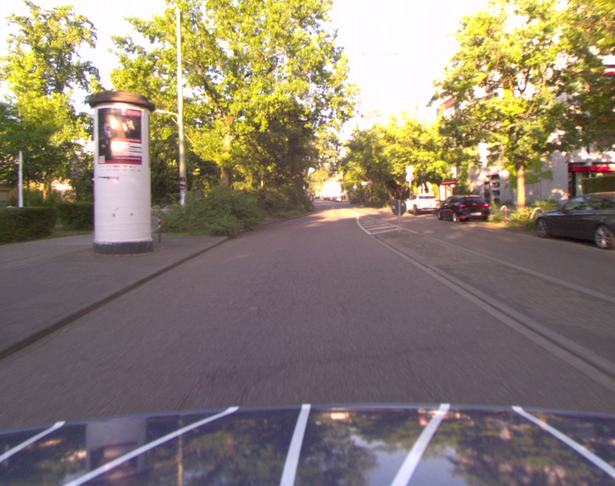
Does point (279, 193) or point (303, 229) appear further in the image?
point (279, 193)

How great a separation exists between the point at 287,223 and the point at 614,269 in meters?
17.9

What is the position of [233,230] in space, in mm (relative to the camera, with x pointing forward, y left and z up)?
(16416, 2941, 545)

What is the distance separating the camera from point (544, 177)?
3494 centimetres

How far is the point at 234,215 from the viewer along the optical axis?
19837mm

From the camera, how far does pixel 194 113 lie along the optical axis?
2517 cm

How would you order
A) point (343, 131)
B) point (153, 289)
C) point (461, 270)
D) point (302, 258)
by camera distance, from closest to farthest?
point (153, 289)
point (461, 270)
point (302, 258)
point (343, 131)

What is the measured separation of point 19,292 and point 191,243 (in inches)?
295

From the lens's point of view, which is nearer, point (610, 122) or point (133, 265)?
point (133, 265)

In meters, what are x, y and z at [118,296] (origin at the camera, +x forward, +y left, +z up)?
(7.01, 3.17, -0.87)

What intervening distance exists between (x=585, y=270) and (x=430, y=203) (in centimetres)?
2048

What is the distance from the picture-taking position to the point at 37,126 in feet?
50.7

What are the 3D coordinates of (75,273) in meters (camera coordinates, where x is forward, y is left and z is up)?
(8.93, 4.97, -0.62)

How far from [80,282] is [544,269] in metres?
9.41

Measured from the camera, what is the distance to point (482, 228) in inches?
733

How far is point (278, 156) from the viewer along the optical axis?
93.6 feet

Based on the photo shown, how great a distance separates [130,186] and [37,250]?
4.07 m

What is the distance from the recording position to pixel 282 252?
12307 millimetres

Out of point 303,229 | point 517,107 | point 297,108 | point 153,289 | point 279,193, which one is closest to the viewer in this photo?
point 153,289

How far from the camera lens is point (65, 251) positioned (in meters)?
11.9

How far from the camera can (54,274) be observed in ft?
28.7

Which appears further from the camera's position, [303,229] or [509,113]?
[303,229]

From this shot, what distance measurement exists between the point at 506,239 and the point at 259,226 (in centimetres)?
1201
